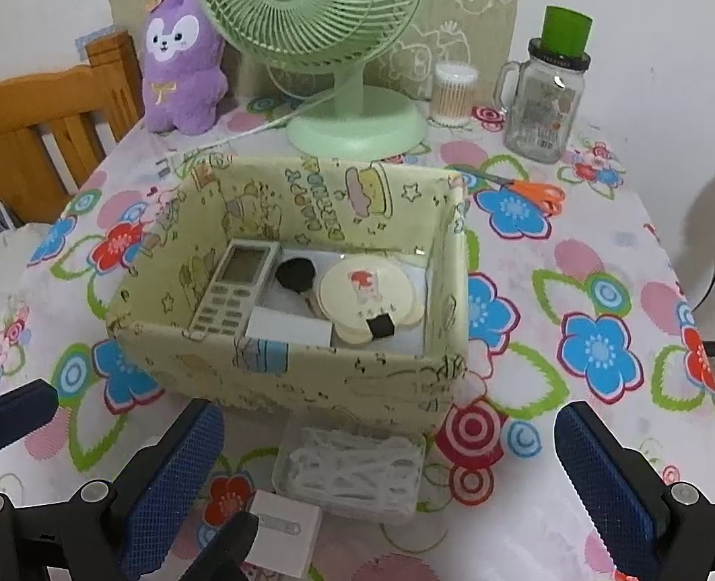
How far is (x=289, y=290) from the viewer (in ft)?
1.054

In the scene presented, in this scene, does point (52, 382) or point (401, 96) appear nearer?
point (52, 382)

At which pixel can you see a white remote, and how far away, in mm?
(234,289), 302 mm

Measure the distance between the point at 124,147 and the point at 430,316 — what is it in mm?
502

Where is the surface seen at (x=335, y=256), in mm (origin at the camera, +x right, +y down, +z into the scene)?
(-18, -27, 337)

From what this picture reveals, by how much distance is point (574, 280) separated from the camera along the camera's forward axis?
0.333m

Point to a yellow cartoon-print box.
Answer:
(298, 373)

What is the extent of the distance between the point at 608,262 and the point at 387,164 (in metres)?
0.239

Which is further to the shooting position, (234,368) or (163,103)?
(163,103)

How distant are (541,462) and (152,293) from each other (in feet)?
0.896

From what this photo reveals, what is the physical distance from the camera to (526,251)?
1.165 ft

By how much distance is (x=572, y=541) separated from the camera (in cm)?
20.2

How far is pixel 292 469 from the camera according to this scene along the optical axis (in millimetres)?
229

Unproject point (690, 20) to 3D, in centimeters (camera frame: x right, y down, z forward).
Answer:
(46.5, -39.0, 34.8)

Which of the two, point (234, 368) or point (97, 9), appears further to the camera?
point (97, 9)

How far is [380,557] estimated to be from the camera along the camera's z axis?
0.208 meters

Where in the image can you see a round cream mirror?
[365,295]

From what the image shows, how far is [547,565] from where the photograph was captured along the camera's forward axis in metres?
0.195

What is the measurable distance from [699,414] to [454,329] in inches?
9.86

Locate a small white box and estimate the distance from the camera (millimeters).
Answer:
(285, 531), 199 millimeters

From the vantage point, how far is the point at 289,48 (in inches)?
12.70
